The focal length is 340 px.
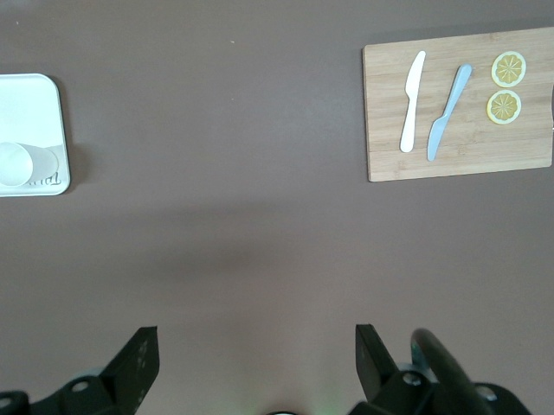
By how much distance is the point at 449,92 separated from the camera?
0.591 m

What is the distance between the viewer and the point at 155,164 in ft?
2.067

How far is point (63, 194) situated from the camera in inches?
25.29

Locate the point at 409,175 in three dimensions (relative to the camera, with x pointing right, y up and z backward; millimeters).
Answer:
(239, 62, -615)

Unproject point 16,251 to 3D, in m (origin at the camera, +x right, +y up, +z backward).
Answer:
(-0.523, -0.084, -0.661)

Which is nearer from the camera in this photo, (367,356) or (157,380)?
(367,356)

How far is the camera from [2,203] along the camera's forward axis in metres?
0.647

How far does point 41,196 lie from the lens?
64.4 cm

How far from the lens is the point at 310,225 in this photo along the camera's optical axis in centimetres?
64.4

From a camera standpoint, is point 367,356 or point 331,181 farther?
point 331,181

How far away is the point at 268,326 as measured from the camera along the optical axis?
0.678 m

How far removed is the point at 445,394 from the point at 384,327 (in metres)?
0.626

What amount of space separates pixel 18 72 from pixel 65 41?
4.13 inches

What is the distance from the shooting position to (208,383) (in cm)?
70.1

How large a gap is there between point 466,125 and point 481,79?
0.082 m

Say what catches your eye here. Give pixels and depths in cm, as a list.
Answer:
- cutting board [458,112]: 59.6 cm

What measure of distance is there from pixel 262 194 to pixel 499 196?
1.472 feet

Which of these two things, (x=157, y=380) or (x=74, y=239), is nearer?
(x=74, y=239)
